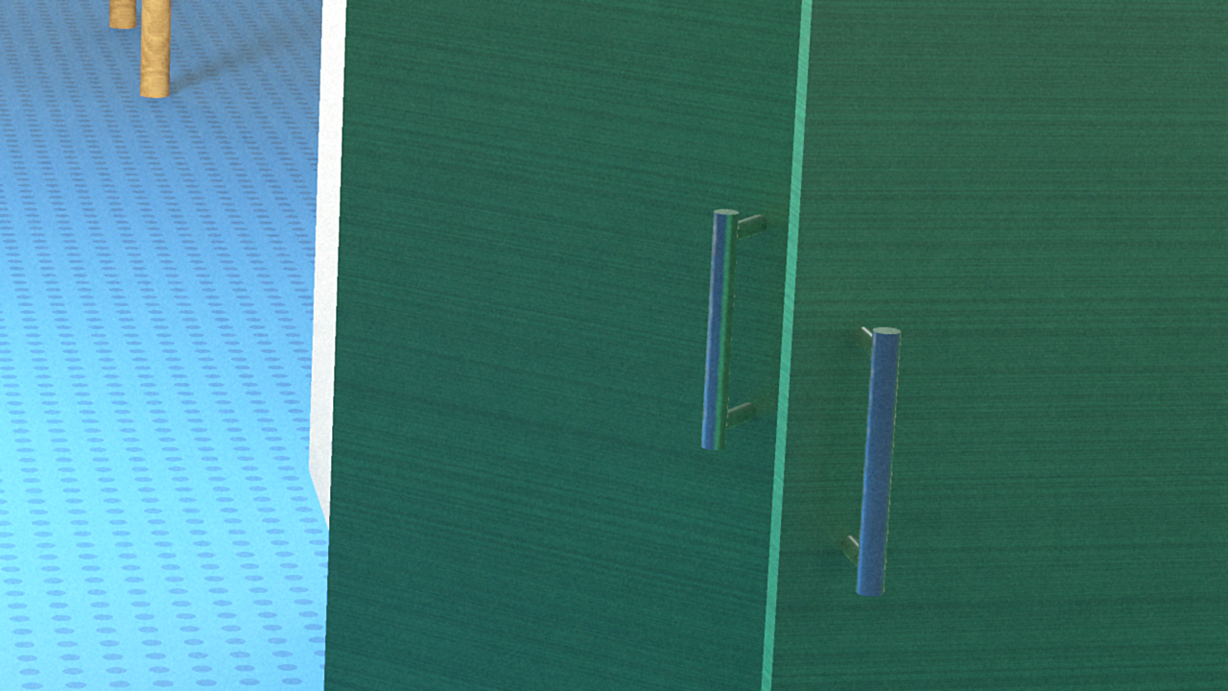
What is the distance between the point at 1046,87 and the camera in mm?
1606

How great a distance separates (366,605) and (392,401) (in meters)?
0.10

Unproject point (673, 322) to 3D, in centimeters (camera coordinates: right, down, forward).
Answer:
(2.6, -1.0, 184.2)

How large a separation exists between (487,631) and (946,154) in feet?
1.40

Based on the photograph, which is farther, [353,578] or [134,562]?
[134,562]

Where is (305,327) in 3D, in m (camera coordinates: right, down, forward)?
(-0.231, -0.013, 3.088)

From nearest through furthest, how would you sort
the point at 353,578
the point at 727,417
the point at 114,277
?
the point at 727,417 < the point at 353,578 < the point at 114,277

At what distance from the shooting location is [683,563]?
1.86 metres

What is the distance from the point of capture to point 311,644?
2.36 meters

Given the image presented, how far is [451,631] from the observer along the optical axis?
1938 mm

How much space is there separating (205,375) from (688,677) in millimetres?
1120

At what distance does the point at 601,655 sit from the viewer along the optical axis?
1895 mm

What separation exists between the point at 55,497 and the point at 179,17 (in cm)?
182.3

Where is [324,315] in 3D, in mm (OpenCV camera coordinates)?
(-183, -19, 2616)

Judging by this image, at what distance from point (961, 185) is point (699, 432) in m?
0.28

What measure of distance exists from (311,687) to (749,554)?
0.51 metres

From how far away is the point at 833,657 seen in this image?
1.65m

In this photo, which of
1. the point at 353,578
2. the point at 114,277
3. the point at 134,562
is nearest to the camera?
the point at 353,578

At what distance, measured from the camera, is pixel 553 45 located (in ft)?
6.06

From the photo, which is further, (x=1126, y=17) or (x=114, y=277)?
(x=114, y=277)

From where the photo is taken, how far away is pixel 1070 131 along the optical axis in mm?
1613

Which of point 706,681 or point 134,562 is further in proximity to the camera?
point 134,562

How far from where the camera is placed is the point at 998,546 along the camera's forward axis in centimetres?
165.0
